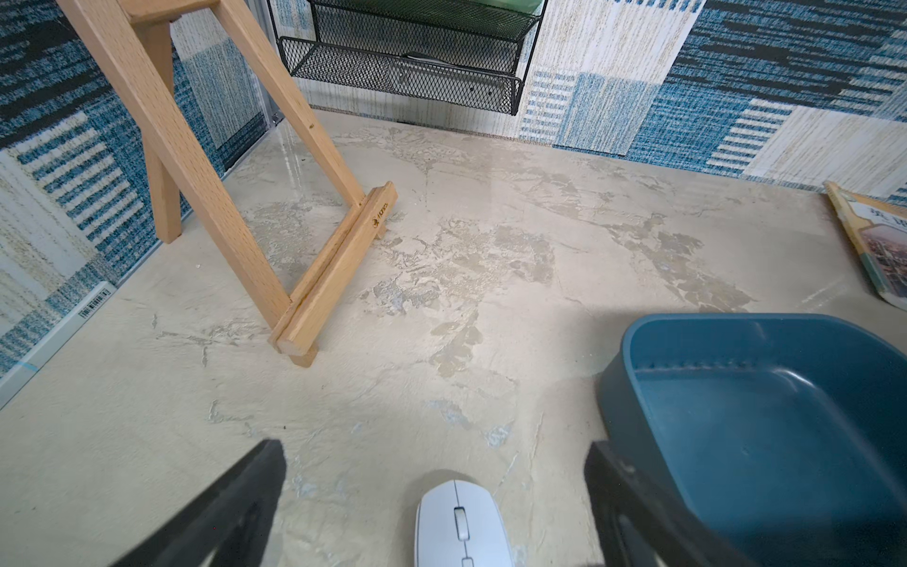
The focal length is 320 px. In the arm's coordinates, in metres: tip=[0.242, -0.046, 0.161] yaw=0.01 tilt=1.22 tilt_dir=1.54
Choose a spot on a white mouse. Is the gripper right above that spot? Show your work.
White mouse: at (458, 525)
Where the gripper would land: (414, 520)
Offset right in the image ≈ 0.026 m
Offset up in the image ≈ -0.002 m
Image right, in the arm's axes = (cos(yaw), sin(yaw)) = (cos(0.01), sin(0.01)) = (1.000, 0.010)
Image up, in the arm's axes = (-sin(yaw), cos(yaw)) = (-0.010, 1.000)
Move = offset right * image right + offset up * image up = 0.026 * (1.000, 0.010) + (-0.002) * (-0.010, 1.000) = (0.026, -0.002) m
New position = tip + move = (0.242, -0.046) + (0.026, -0.002) = (0.268, -0.048) m
Distance to move = sqrt(0.026^2 + (-0.002)^2) = 0.026 m
Lined up (within 0.02 m)? 0.026 >= 0.02, so no
